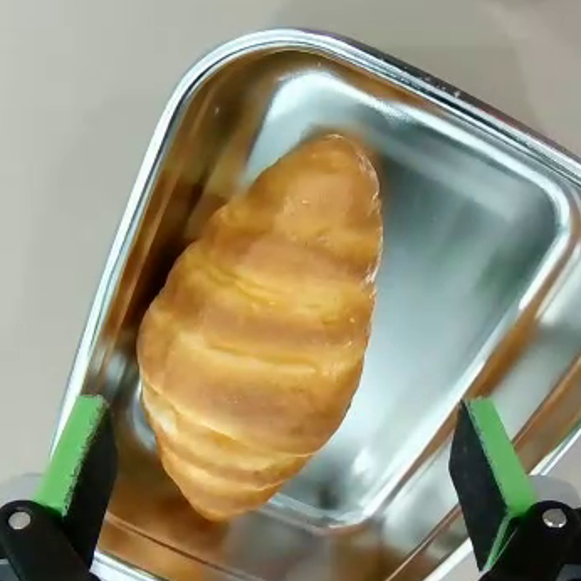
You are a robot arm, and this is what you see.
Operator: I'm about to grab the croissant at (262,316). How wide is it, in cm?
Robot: 6.3 centimeters.
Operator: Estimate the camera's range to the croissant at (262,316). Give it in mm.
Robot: 163 millimeters.
